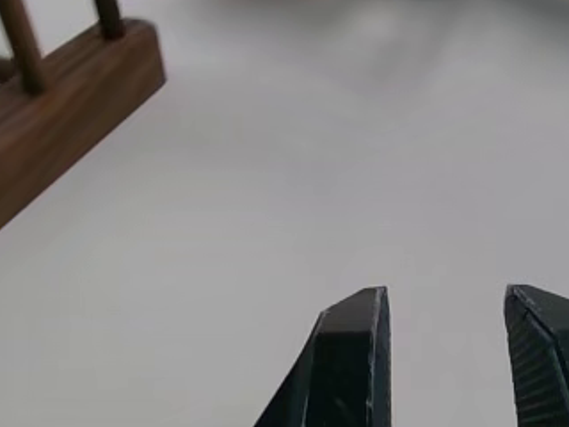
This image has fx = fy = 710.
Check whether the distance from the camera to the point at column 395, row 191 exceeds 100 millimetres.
yes
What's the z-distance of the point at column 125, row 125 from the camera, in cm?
In camera coordinates, the point at column 125, row 125 has a depth of 22.8 centimetres.
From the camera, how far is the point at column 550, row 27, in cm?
The z-distance from the camera to the point at column 550, row 27 is 27.4 centimetres.
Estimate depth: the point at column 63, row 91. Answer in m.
In this image, the depth of the point at column 63, row 91 is roughly 0.212 metres.
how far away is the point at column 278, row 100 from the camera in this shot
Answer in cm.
The estimated depth of the point at column 278, row 100 from the camera is 23.6 centimetres.
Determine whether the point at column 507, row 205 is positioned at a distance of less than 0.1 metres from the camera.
no
